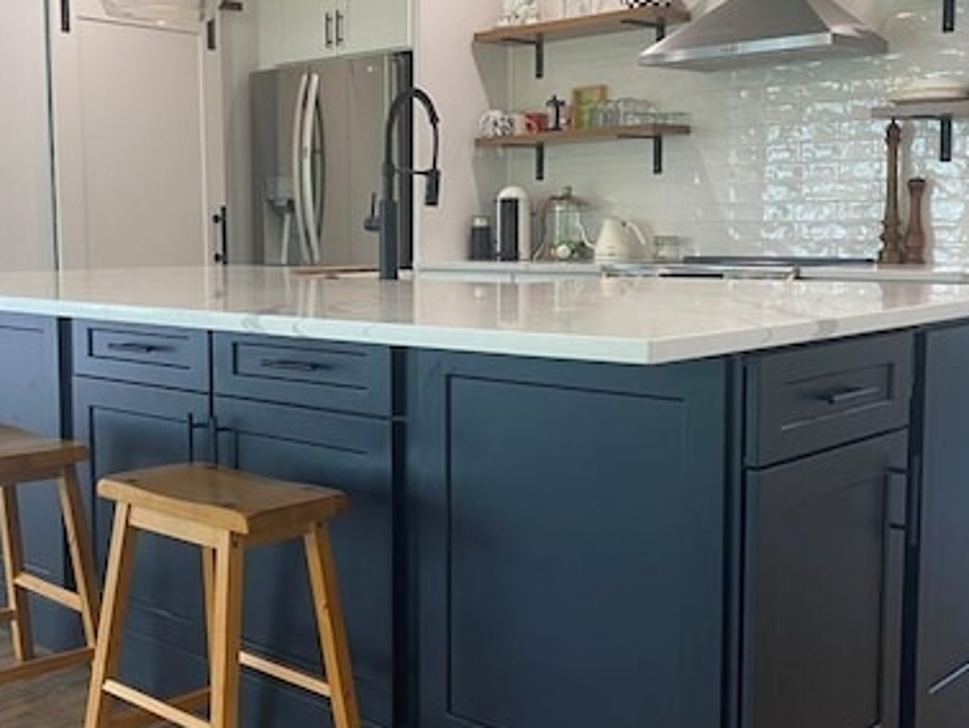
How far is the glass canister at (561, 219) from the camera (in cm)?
550.8
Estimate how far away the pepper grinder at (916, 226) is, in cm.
444.9
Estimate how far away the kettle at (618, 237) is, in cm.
503.1
